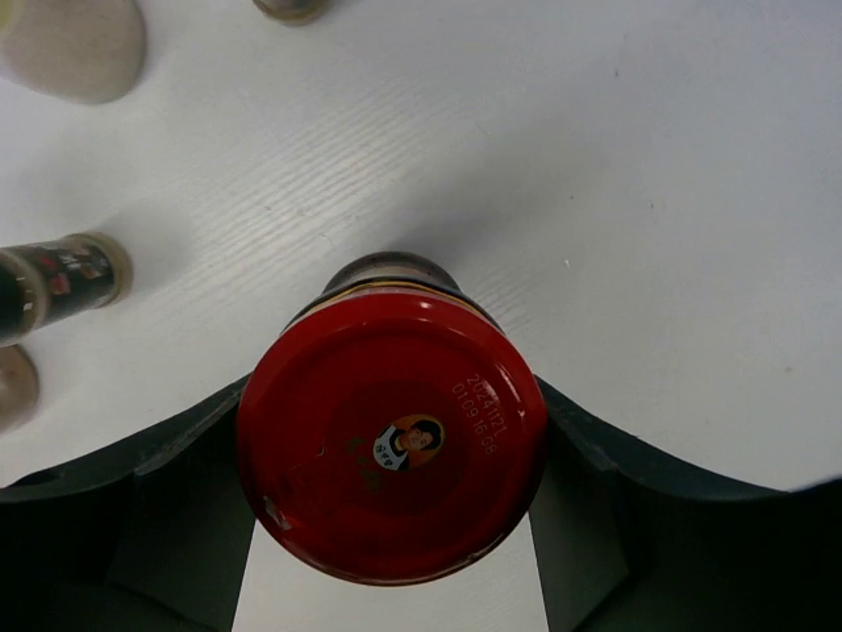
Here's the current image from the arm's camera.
Left or right of the gripper: the black-capped spice jar seen at (57,279)?
Left
Is the red-lidded jar seen at (392,418) less than 7.4cm from the gripper's fingertips? (yes/no)
Yes
After a 3cm push forward along its pointing axis, is the end effector still shy of the black-capped spice jar seen at (57,279)? (yes/no)
Yes
